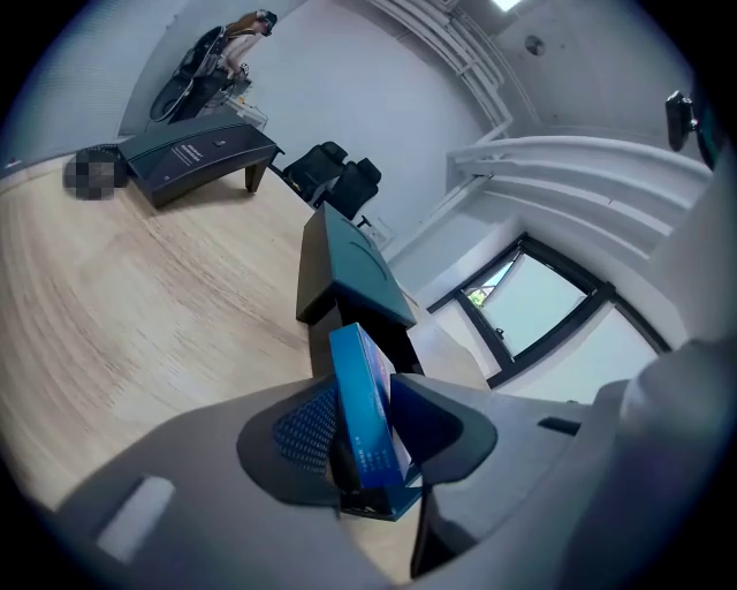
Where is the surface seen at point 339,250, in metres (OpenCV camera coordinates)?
(-0.034, -0.049, 0.204)

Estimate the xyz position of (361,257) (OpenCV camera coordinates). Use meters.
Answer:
(-0.009, -0.050, 0.251)

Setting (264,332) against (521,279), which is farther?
(521,279)

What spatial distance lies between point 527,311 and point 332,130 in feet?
9.14

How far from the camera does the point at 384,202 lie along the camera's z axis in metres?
2.15

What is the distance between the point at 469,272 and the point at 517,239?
0.59 metres

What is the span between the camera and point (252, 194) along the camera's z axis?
0.872ft

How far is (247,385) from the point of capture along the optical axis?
104mm

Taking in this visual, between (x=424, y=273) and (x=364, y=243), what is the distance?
1.53 meters

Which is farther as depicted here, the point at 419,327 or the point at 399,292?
the point at 419,327

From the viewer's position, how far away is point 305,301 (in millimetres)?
177

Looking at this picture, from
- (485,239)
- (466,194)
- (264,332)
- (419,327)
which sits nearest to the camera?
(264,332)

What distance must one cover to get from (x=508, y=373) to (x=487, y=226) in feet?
4.17

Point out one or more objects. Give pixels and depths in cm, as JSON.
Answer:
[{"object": "container", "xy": [352, 271], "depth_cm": 19.4}, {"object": "blue package", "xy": [366, 414], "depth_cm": 8.1}]

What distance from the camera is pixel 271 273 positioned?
19.3 centimetres

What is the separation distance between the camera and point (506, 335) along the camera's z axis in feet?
4.34

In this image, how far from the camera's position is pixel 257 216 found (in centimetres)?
24.0

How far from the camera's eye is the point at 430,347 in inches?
17.67
